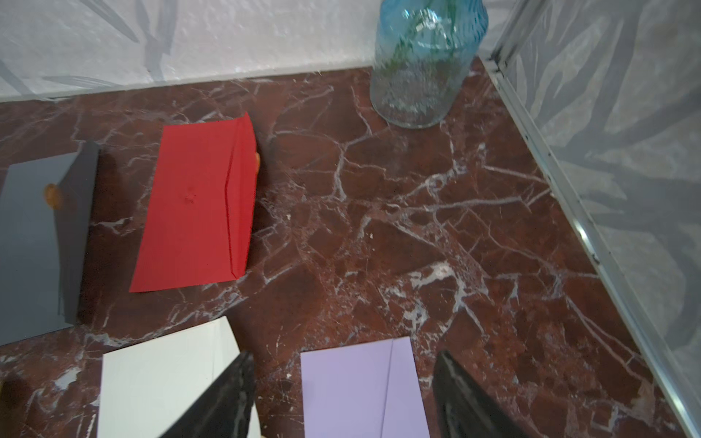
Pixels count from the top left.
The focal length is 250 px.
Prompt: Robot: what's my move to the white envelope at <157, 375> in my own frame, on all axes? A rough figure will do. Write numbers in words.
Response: Left eighteen centimetres, down fourteen centimetres, forward nine centimetres

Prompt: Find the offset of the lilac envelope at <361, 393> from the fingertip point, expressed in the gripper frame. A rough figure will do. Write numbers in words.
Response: Right two centimetres, down fifteen centimetres, forward eight centimetres

